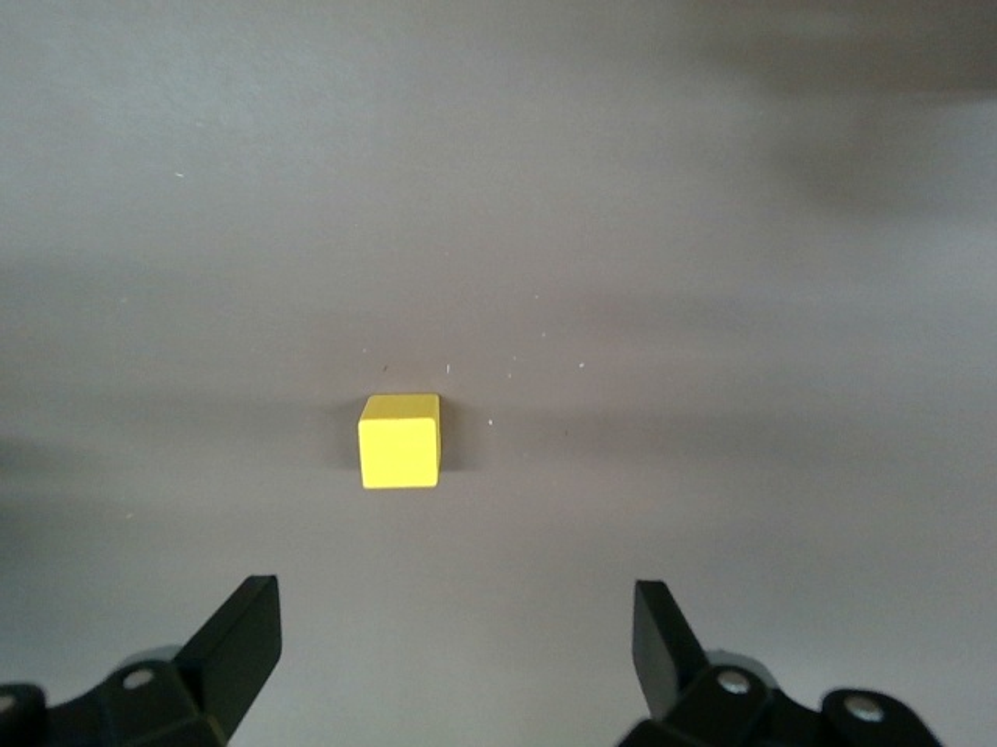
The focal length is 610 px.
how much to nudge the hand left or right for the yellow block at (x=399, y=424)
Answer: Estimate: 2in left.
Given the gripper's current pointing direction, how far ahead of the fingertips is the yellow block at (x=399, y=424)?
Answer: 9in ahead.
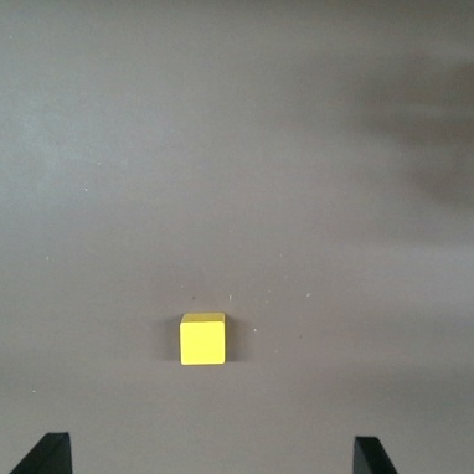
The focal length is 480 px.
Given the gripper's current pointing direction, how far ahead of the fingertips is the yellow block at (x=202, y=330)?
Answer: 15in ahead.
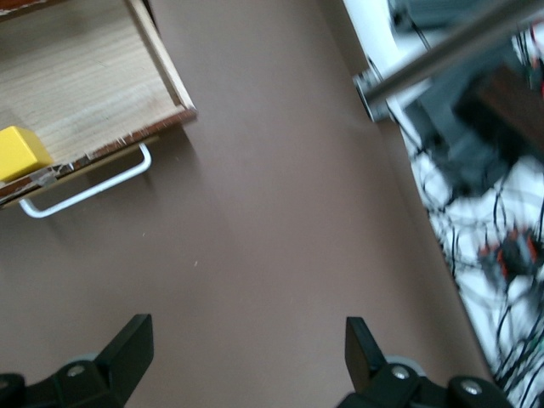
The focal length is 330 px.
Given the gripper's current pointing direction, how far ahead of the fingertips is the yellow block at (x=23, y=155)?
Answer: 9in ahead.
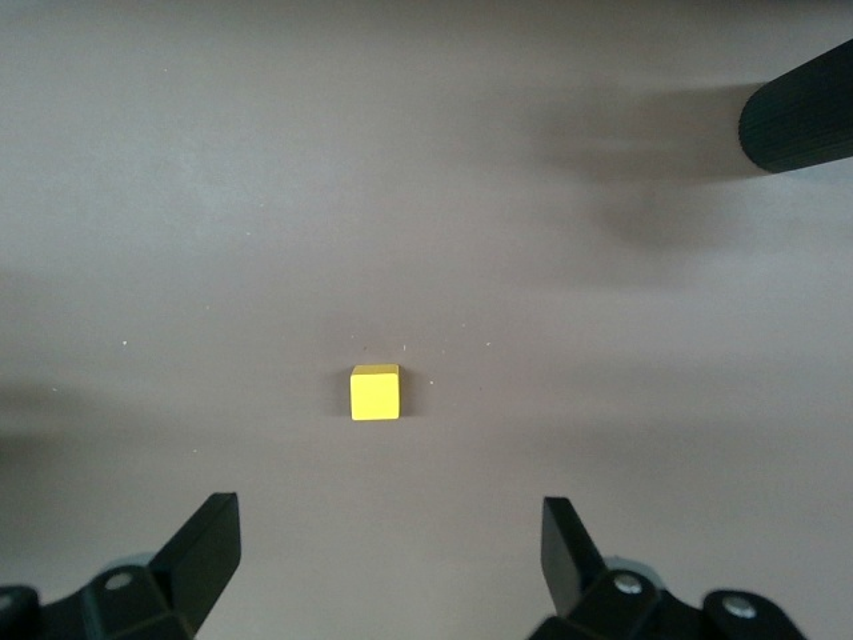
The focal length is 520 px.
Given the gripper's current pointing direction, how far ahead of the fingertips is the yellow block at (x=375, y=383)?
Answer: 15in ahead.
